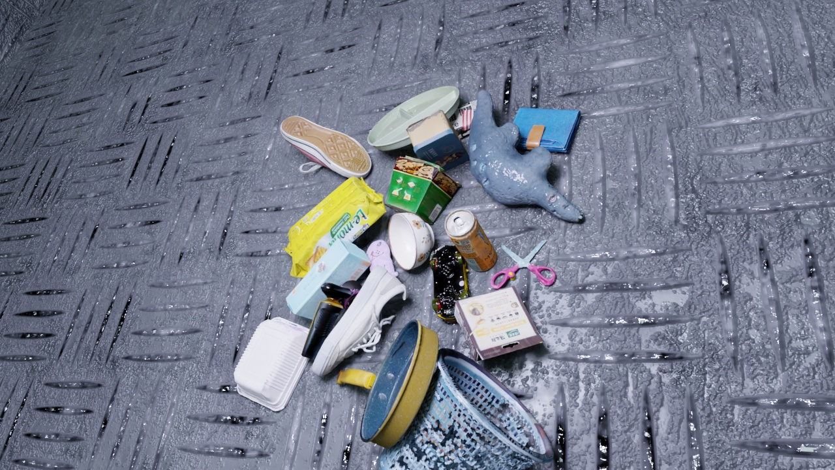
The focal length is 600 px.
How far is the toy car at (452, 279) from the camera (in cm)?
112.9
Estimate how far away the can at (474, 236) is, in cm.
109.0
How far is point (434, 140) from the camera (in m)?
1.178
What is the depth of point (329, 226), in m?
1.232
